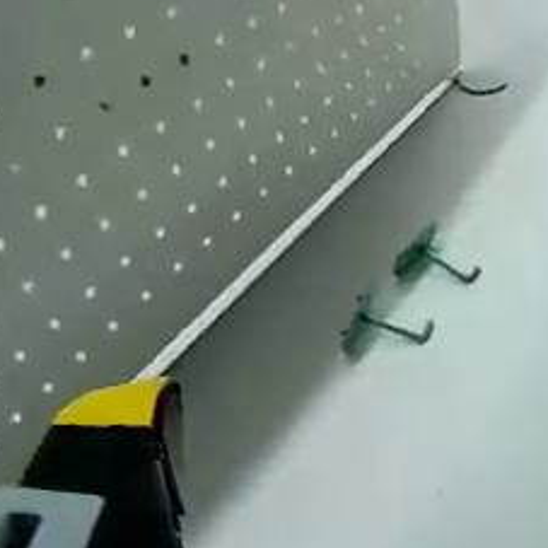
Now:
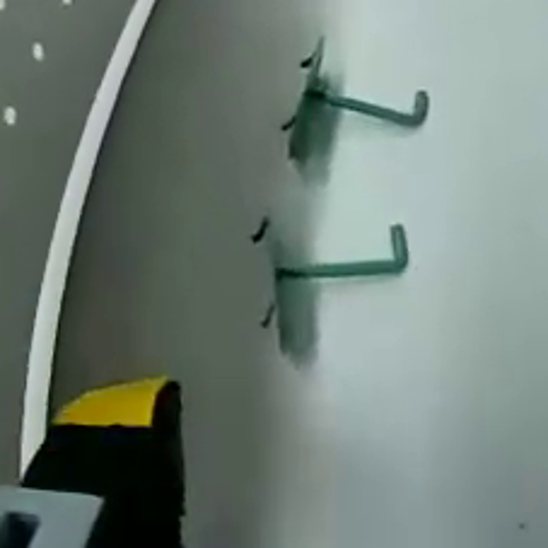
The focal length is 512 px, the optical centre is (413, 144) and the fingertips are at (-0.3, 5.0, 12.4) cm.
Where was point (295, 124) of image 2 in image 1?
[403, 260]
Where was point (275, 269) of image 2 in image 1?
[360, 315]
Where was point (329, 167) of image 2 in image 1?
[413, 286]
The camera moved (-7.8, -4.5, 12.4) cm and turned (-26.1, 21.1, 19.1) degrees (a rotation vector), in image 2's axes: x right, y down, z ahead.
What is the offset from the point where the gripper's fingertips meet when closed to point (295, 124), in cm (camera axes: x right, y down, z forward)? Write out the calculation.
In image 1: (403, 260)
Lens distortion: small
With the camera's turn undone = (403, 260) rotated by (26.1, -21.1, -19.1) degrees = (206, 55)
Parallax in x = 206 - 295 = -89 px
Pixels from centre = 206 - 413 = -207 px
Depth = (focal length * move right - pixels from centre * move ahead) / parallax = (512 * (-7.8) - (-207) * 12.4) / (-89) = (-3993.6 - (-2566.8)) / (-89) = -1426.8 / (-89) = 16.0 cm
Right of the camera = (x - centre x) * depth / focal length = (295 - 413) * 16.0 / 512 = -3.7 cm
Down from the camera = (y - centre y) * depth / focal length = (124 - 144) * 16.0 / 512 = -0.6 cm
Offset = (right, down, depth) - fingertips = (-3.7, -0.6, 16.0) - (-0.3, 5.0, 12.4) = (-3.4, -5.6, 3.6) cm
Between the fingers? no
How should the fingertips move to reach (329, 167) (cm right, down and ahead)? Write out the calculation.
In image 1: (413, 286)
Lens distortion: small
With the camera's turn undone = (413, 286) rotated by (26.1, -21.1, -19.1) degrees = (227, 76)
Parallax in x = 227 - 329 = -102 px
Pixels from centre = 227 - 413 = -186 px
Depth = (focal length * move right - pixels from centre * move ahead) / parallax = (512 * (-7.8) - (-186) * 12.4) / (-102) = (-3993.6 - (-2306.4)) / (-102) = -1687.2 / (-102) = 16.5 cm
Right of the camera = (x - centre x) * depth / focal length = (329 - 413) * 16.5 / 512 = -2.7 cm
Down from the camera = (y - centre y) * depth / focal length = (167 - 144) * 16.5 / 512 = 0.7 cm
Offset = (right, down, depth) - fingertips = (-2.7, 0.7, 16.5) - (-0.3, 5.0, 12.4) = (-2.4, -4.3, 4.1) cm
Between the fingers? no
